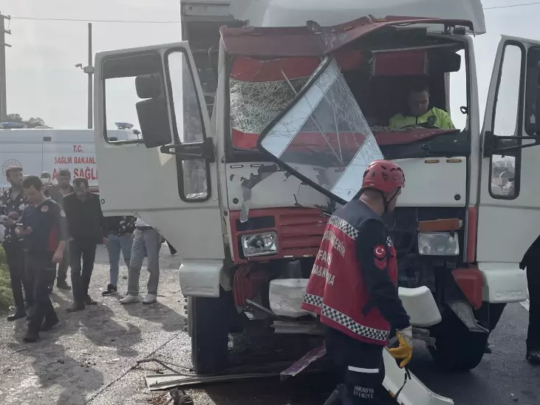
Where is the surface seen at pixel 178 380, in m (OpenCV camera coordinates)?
(-0.75, 1.46, 6.39)

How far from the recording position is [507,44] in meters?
5.61

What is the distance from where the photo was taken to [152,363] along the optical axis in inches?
281

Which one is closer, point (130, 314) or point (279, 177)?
point (279, 177)

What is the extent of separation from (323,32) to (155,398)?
9.99ft

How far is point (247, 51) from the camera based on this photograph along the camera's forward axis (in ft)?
18.1

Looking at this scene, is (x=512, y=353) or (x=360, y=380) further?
(x=512, y=353)

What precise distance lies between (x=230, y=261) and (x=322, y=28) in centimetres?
185

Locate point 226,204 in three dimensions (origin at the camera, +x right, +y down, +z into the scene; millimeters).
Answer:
(-310, 13, 5533)

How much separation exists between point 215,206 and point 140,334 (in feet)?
10.6

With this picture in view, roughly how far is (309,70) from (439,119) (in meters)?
1.04

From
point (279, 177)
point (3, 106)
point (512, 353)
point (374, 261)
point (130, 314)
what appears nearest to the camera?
point (374, 261)

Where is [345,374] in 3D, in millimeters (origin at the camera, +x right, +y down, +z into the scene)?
(431, 982, 4410)

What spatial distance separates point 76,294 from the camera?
32.7ft

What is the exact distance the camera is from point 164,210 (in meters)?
5.96

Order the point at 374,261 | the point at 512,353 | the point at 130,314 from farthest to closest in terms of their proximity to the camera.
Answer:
1. the point at 130,314
2. the point at 512,353
3. the point at 374,261

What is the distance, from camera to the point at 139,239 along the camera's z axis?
1027cm

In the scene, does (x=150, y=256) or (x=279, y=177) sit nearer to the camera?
(x=279, y=177)

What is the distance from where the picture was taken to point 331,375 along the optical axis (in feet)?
21.8

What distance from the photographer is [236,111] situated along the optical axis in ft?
18.5

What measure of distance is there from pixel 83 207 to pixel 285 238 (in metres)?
5.22

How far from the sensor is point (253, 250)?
18.0 ft

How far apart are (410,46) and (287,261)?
1780 millimetres
